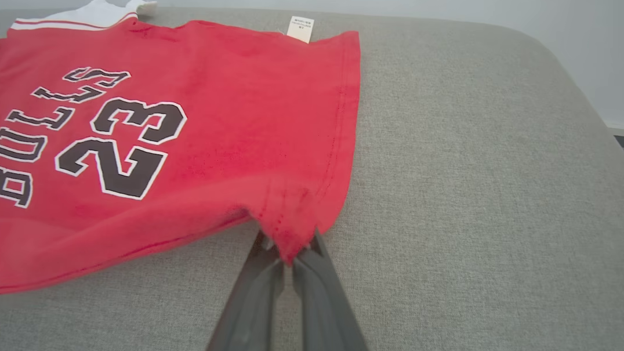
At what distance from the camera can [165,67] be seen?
0.287 m

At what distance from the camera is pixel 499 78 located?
326 mm

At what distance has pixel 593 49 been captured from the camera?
0.573 m

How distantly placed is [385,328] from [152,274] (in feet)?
0.510

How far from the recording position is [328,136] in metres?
0.245

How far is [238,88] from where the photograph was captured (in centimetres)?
27.5

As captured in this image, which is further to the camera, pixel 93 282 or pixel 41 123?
pixel 41 123

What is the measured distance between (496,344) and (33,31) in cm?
53.6

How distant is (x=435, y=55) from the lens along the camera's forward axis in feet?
1.114

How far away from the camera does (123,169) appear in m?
0.214

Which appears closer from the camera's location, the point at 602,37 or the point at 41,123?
the point at 41,123

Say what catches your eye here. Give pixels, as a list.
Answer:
- red hem (289,230)

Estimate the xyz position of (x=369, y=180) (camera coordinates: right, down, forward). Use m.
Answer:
(0.044, 0.004, 0.224)

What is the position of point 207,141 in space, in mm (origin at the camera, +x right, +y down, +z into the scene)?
(-87, -28, 236)

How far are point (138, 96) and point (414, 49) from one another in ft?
0.977

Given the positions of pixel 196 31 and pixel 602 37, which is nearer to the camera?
pixel 196 31

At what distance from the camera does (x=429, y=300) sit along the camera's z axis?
0.590ft

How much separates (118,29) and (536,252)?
0.457 meters
